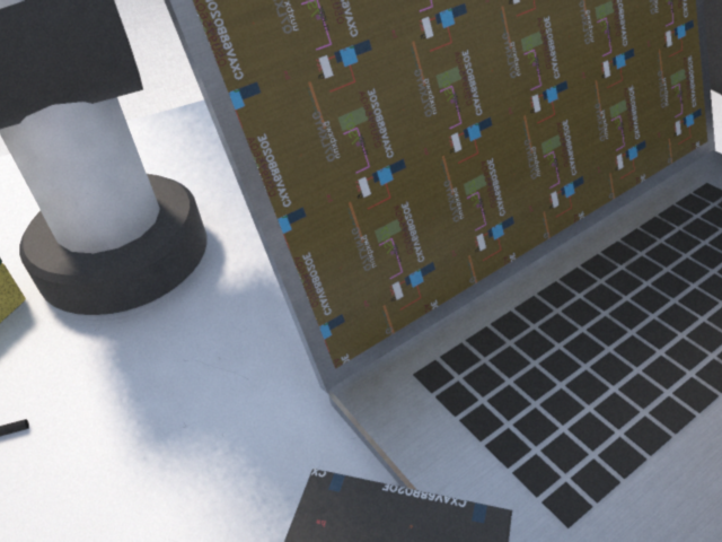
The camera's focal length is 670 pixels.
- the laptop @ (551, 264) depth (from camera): 16.3 inches
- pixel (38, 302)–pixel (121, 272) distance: 3.1 inches
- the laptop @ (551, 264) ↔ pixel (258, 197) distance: 7.7 inches
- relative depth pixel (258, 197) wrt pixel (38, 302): -5.4 inches
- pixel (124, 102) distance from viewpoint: 81.7 inches
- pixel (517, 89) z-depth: 15.0 inches
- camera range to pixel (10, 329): 17.2 inches
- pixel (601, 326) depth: 14.7 inches
